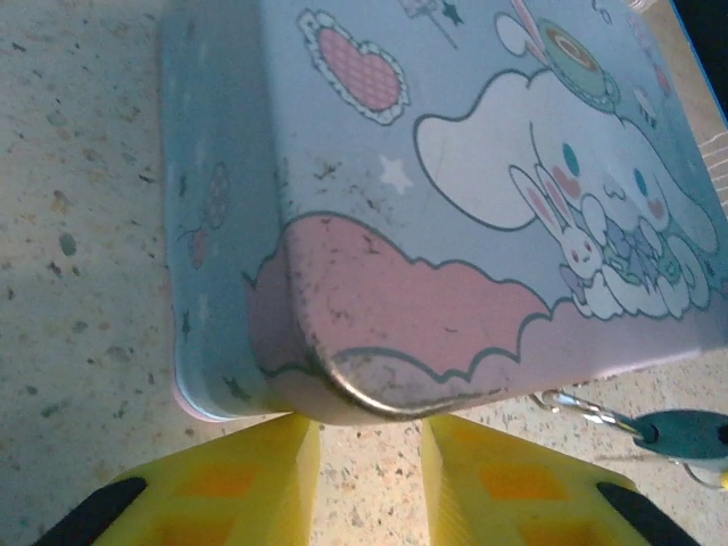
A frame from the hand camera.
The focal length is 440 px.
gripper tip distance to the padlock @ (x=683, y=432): 76 mm
